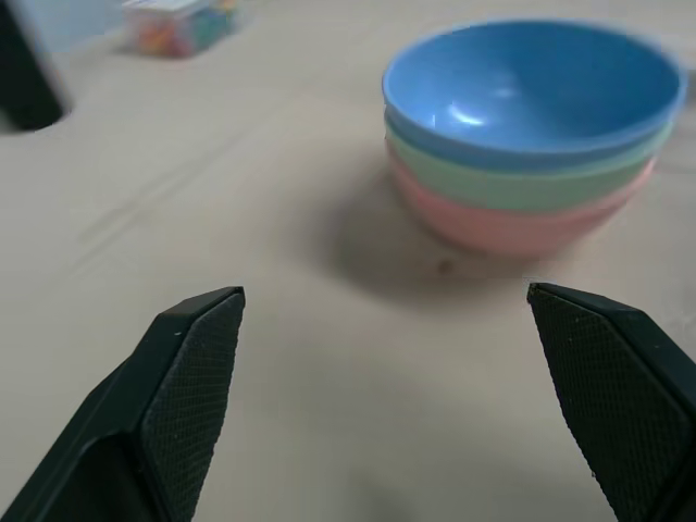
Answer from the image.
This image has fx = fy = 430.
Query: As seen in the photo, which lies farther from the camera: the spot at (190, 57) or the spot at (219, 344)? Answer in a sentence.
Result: The spot at (190, 57) lies farther out.
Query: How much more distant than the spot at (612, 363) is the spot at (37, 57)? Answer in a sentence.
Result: My estimate is 13.0 inches.
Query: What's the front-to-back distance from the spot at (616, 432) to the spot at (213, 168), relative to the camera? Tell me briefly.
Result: Close to 10.7 inches.
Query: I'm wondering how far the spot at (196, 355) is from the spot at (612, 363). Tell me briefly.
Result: About 2.7 inches apart.
